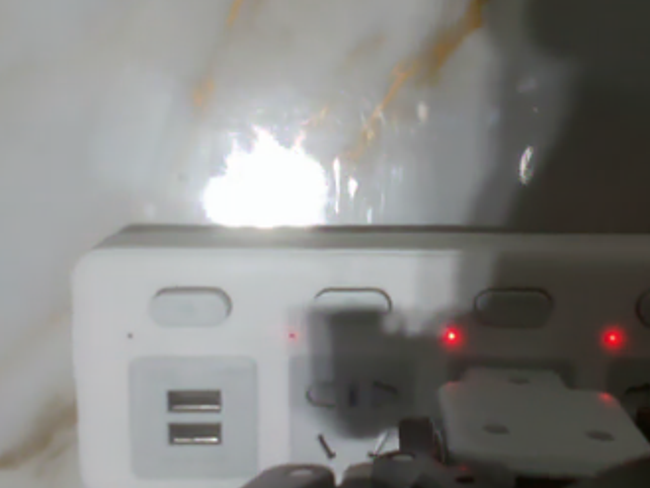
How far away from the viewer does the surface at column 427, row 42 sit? 25.1 cm
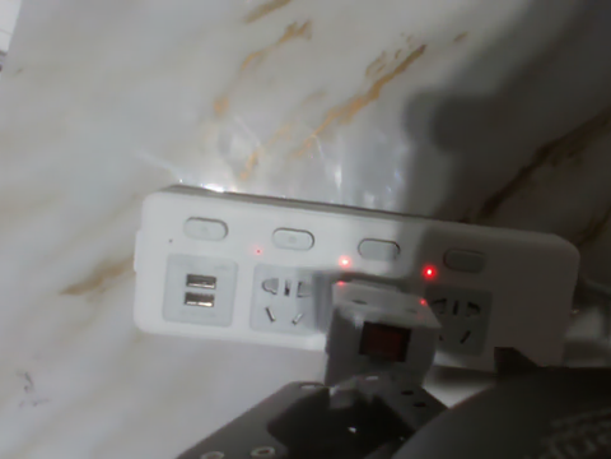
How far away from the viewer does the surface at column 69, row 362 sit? 32.2 cm
